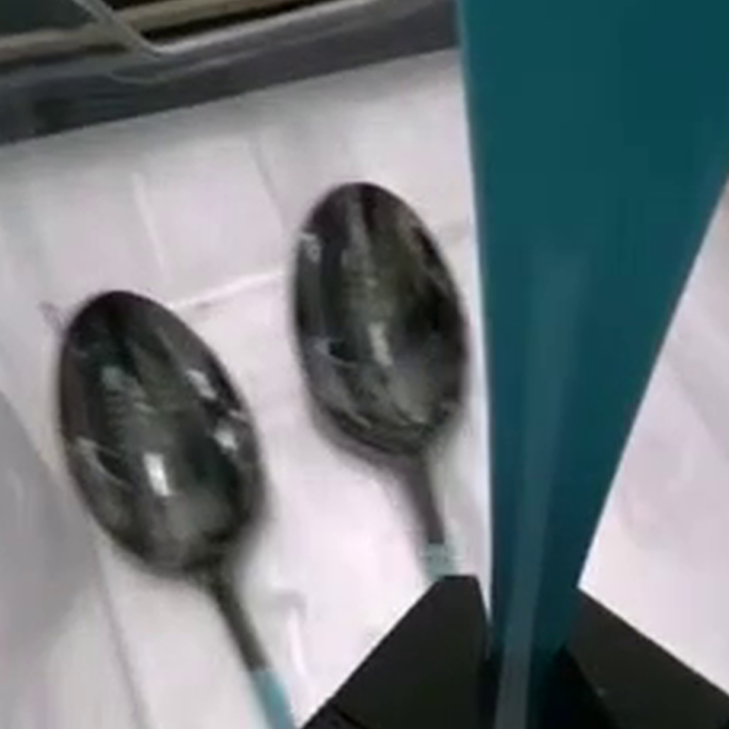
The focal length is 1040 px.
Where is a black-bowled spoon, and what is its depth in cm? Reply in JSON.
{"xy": [155, 420], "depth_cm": 22.7}
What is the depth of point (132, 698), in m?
0.222
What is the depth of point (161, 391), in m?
0.228
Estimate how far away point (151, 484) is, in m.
0.226
